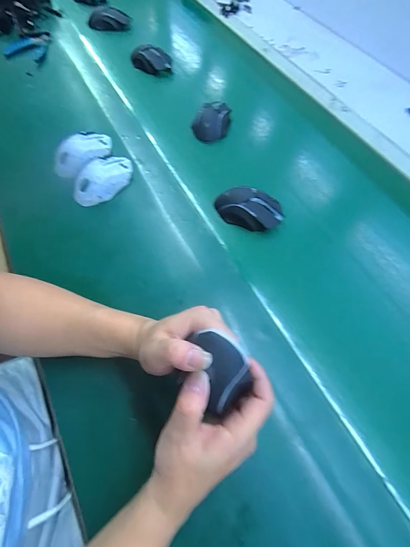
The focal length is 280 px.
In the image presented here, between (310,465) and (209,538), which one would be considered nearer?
(209,538)

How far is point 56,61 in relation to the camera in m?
0.706

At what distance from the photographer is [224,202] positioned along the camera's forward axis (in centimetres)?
47.9

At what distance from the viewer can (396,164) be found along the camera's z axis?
0.547 meters

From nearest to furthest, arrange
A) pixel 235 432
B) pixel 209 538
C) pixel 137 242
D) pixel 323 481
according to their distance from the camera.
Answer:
pixel 235 432 < pixel 209 538 < pixel 323 481 < pixel 137 242

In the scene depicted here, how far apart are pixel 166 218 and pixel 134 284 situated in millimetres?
133

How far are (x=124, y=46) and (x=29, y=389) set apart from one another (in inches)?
33.16

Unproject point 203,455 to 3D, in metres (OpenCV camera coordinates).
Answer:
(-0.001, 0.152, 0.233)

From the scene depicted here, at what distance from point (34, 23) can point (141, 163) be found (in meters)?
0.593

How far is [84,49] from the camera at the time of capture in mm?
735

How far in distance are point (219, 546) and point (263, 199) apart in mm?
447

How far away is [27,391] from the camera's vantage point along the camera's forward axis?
0.415 m

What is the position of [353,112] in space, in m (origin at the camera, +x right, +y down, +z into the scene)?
(0.339, -0.369, 0.639)

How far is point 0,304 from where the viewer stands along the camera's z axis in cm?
31.9

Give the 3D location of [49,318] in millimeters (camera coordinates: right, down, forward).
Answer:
(-177, 51, 321)

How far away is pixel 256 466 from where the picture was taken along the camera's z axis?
31.6 cm

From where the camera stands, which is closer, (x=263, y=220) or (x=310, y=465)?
(x=310, y=465)

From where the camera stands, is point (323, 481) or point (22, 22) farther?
point (22, 22)

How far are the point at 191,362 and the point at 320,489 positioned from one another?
22.9 cm

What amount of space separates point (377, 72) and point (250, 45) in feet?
1.129

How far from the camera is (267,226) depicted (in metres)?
0.462

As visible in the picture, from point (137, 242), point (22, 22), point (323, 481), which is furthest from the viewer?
point (22, 22)

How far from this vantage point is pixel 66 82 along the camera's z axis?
67.4cm
